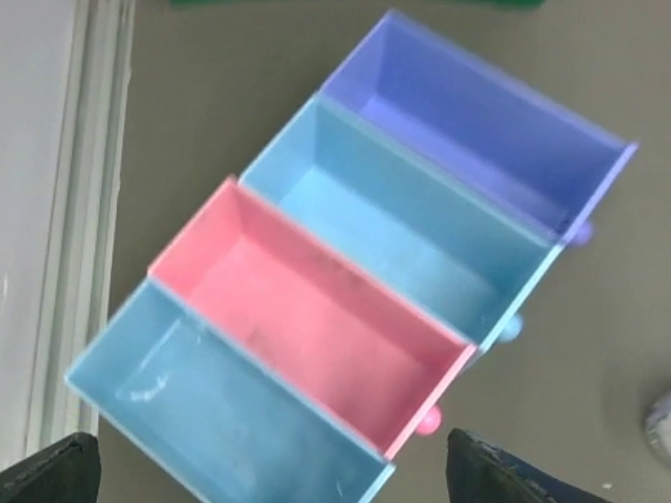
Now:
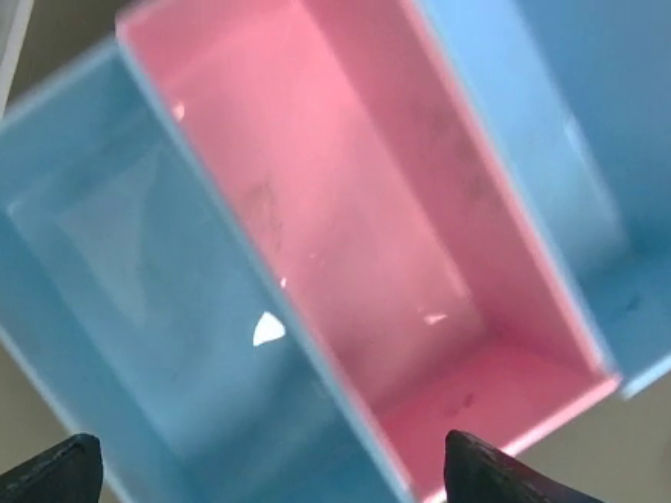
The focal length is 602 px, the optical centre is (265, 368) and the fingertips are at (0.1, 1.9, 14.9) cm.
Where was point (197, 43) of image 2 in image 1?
[196, 273]
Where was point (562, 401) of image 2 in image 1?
[447, 368]
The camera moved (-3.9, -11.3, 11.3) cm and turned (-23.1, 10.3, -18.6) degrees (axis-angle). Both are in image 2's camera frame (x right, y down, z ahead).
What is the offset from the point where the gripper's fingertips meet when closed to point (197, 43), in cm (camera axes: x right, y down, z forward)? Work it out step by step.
Match in image 1: (196, 273)
Lens distortion: small
Corrected for the turn = (196, 273) rotated by (23.1, -10.3, 18.6) degrees = (148, -57)
Parallax in y = -57 - 43 = -100 px
Pixels from centre = -57 - 368 = -425 px
Depth = (focal length * move down - pixels from centre * move ahead) / parallax = (602 * (-11.3) - (-425) * 11.3) / (-100) = (-6802.6 - (-4802.5)) / (-100) = -2000.1 / (-100) = 20.0 cm
Right of the camera = (x - centre x) * depth / focal length = (197 - 265) * 20.0 / 602 = -2.3 cm
Down from the camera = (y - centre y) * depth / focal length = (43 - 368) * 20.0 / 602 = -10.8 cm
Offset = (right, down, depth) - fingertips = (-2.3, -10.8, 20.0) - (0.1, 1.9, 14.9) = (-2.4, -12.7, 5.1) cm
Between the fingers? no
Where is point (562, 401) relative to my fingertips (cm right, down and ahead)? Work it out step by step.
Match in image 1: (447, 368)
Lens distortion: small
Corrected for the turn = (447, 368) rotated by (23.1, -10.3, 18.6) degrees = (373, 165)
Parallax in y = 165 - 401 = -236 px
Pixels from centre = 165 - 368 = -203 px
Depth = (focal length * move down - pixels from centre * move ahead) / parallax = (602 * (-11.3) - (-203) * 11.3) / (-236) = (-6802.6 - (-2293.9)) / (-236) = -4508.7 / (-236) = 19.1 cm
Right of the camera = (x - centre x) * depth / focal length = (562 - 265) * 19.1 / 602 = 9.4 cm
Down from the camera = (y - centre y) * depth / focal length = (401 - 368) * 19.1 / 602 = 1.0 cm
Offset = (right, down, depth) - fingertips = (9.4, 1.0, 19.1) - (0.1, 1.9, 14.9) = (9.3, -0.9, 4.2) cm
Between the fingers? no
